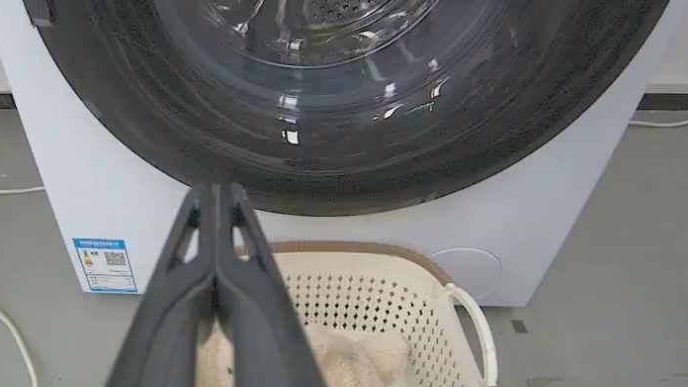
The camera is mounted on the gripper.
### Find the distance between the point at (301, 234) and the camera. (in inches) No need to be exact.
Approximately 23 inches.

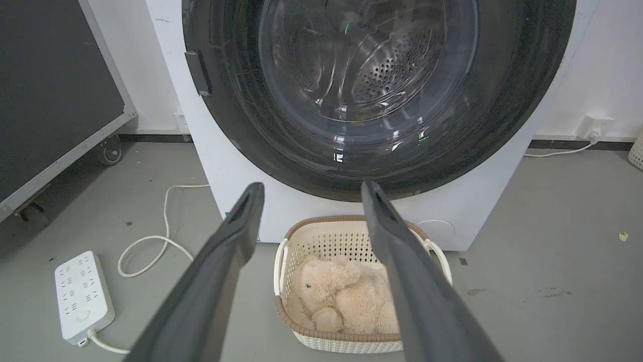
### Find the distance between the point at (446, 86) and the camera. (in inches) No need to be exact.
Approximately 15 inches.

